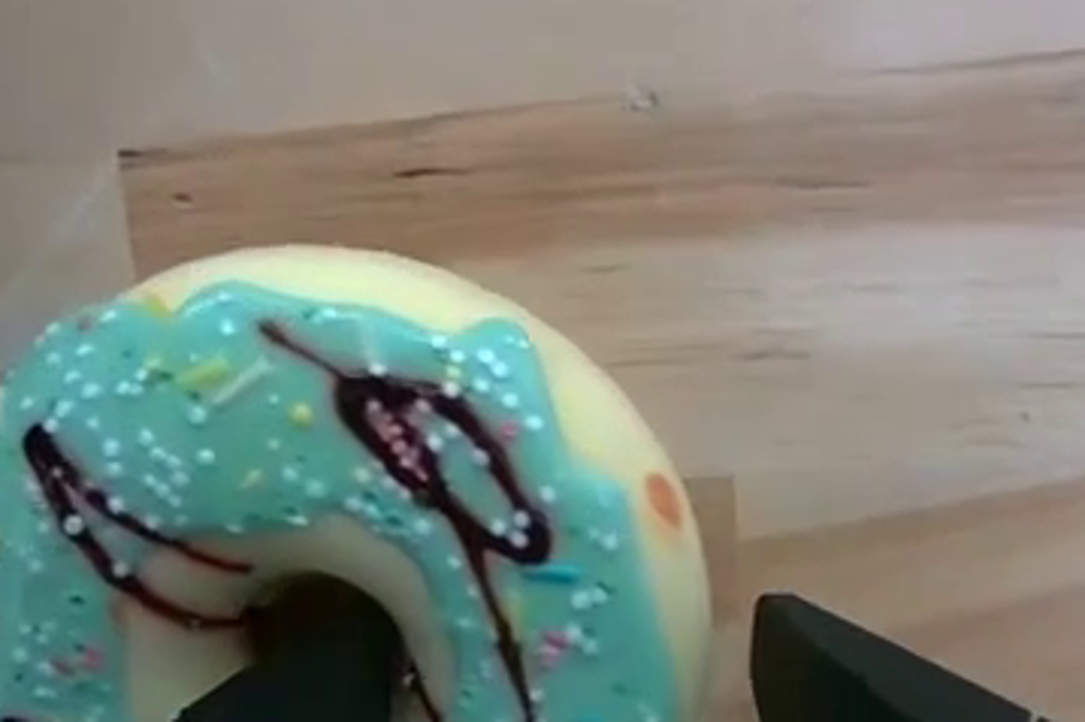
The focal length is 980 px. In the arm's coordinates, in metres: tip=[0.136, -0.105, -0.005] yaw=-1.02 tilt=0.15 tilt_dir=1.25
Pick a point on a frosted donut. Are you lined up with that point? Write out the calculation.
Frosted donut: at (318, 587)
Where the gripper would land: (579, 629)
Error right in the image ≈ -0.024 m
Error up in the image ≈ 0.012 m
Image right, in the arm's axes = (cos(yaw), sin(yaw)) = (cos(-1.02), sin(-1.02)) = (0.523, -0.852)
Image up, in the arm's axes = (-sin(yaw), cos(yaw)) = (0.852, 0.523)
Move = error right * image right + error up * image up = -0.024 * (0.523, -0.852) + 0.012 * (0.852, 0.523) = (-0.002, 0.027) m
New position = tip + move = (0.136, -0.105) + (-0.002, 0.027) = (0.134, -0.078) m
Length of the move = sqrt((-0.002)^2 + 0.027^2) = 0.027 m
Lined up (within 0.02 m)? 0.027 >= 0.02, so no
